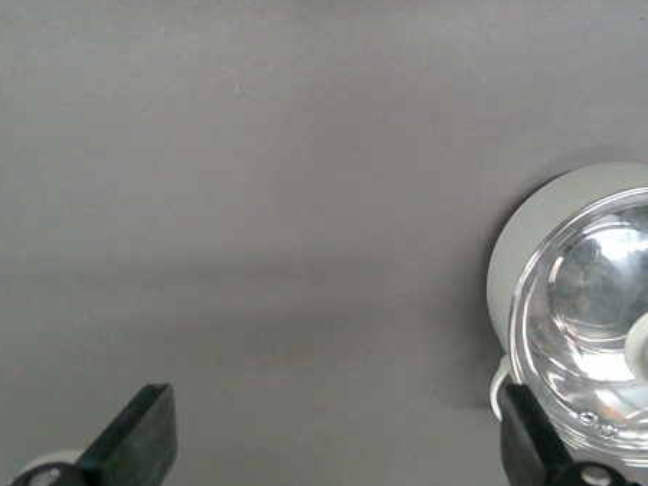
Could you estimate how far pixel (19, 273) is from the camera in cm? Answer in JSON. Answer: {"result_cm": 65.6}
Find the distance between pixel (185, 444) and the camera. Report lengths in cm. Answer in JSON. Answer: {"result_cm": 68.7}
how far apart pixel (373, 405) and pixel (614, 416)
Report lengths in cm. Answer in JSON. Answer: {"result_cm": 26.0}
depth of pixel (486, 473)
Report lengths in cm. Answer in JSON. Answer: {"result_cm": 64.6}
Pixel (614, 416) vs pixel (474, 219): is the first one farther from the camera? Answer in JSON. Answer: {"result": false}
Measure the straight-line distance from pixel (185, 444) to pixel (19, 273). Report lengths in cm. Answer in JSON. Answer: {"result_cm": 27.5}
